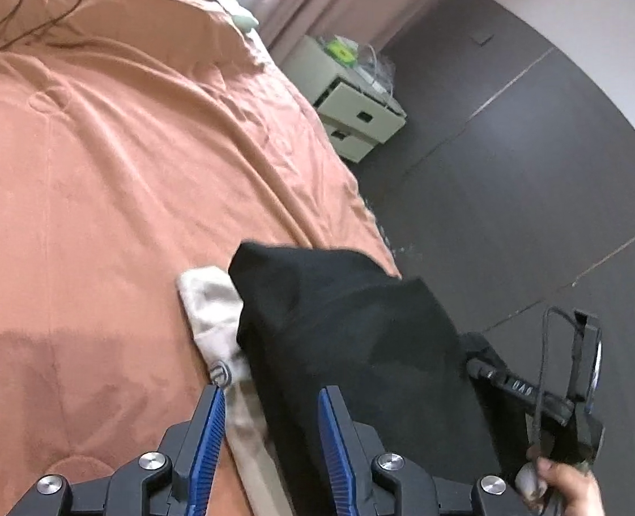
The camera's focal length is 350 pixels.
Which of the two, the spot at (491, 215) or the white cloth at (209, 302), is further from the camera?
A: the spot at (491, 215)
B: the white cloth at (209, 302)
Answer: A
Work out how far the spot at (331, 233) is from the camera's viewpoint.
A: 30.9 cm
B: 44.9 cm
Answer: B
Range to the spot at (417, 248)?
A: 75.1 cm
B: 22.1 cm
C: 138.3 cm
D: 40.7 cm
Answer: C
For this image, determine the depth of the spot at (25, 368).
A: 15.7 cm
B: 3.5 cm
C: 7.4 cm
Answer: A
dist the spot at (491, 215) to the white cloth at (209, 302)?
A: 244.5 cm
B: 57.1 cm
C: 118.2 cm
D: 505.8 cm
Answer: C
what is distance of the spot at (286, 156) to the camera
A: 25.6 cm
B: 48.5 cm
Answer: B
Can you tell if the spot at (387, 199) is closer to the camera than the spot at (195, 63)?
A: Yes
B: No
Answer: B
